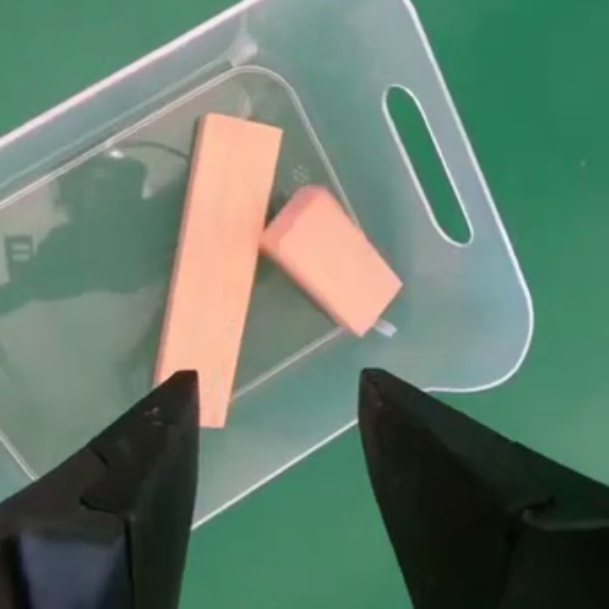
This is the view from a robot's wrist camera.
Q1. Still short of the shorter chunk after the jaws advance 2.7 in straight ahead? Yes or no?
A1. Yes

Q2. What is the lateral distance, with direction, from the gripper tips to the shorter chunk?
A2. Right: 1.2 in

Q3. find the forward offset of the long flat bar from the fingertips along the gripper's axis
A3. 4.3 in

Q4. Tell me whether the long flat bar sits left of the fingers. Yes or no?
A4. Yes

